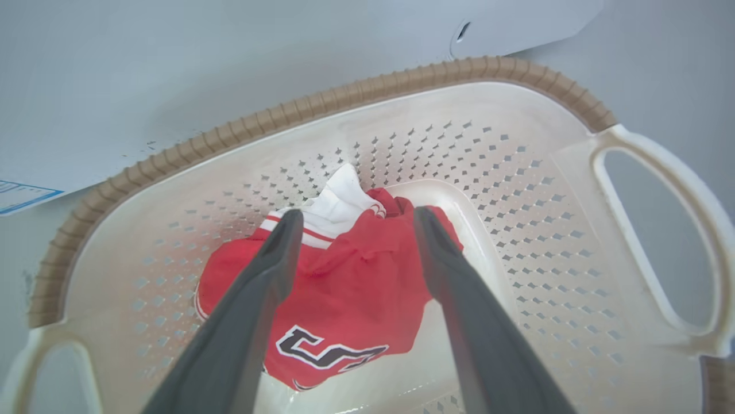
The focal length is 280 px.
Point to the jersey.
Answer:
[344, 298]

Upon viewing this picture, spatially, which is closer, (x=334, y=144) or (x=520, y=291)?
(x=334, y=144)

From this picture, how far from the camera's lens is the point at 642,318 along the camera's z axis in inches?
6.12

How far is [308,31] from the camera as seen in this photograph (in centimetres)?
17.9

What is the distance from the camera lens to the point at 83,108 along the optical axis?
0.18m

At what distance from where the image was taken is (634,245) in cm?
15.4

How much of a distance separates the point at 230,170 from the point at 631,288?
0.813ft

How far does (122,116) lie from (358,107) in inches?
6.93

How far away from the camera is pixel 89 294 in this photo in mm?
142

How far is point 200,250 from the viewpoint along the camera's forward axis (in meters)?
0.21

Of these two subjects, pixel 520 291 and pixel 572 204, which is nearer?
pixel 572 204

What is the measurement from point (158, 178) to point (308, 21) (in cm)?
12.5

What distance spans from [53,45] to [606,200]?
1.016ft

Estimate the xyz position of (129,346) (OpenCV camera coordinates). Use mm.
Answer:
(-136, 85, 159)

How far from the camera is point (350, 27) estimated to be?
0.19 metres

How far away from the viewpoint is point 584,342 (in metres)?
0.20

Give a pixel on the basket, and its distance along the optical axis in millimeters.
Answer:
[517,189], 227 millimeters

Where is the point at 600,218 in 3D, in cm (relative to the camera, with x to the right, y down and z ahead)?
(14.4, 1.2, 17.1)

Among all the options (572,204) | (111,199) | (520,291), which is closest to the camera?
(111,199)
